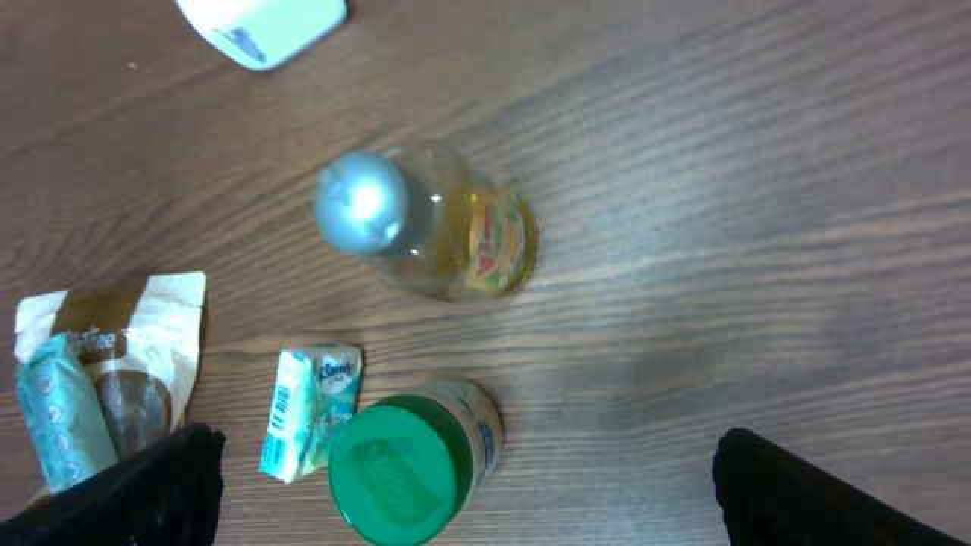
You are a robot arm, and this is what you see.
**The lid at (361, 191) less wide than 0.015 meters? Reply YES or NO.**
NO

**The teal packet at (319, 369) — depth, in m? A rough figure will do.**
0.28

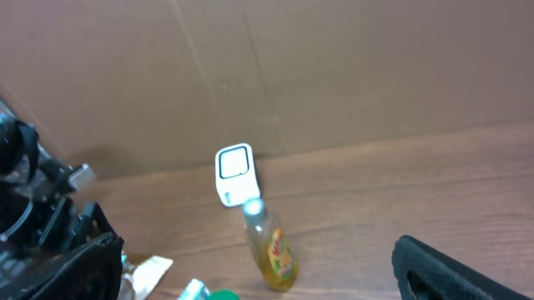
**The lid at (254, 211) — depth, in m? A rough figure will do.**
0.35

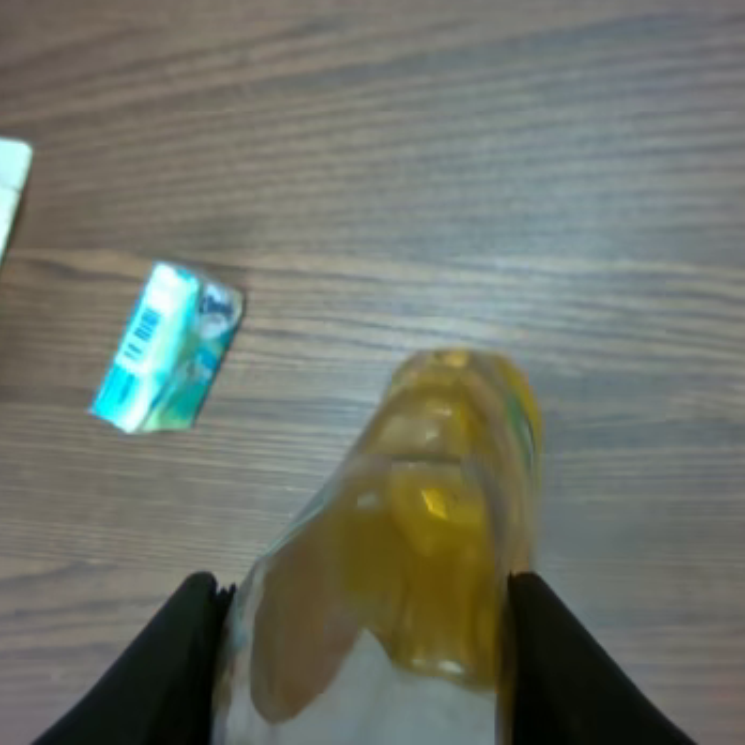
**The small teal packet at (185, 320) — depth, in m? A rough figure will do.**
0.30

